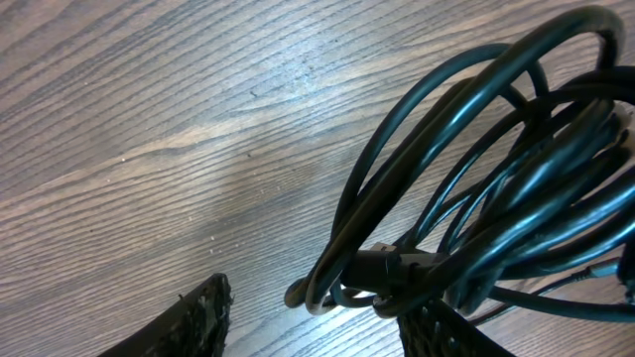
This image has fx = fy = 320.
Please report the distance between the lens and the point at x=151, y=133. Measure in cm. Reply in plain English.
Around 23.7 cm.
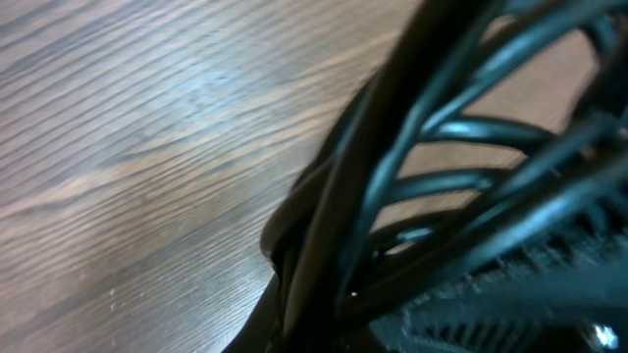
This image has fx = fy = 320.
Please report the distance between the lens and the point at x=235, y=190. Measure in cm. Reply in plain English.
Around 25.6 cm.
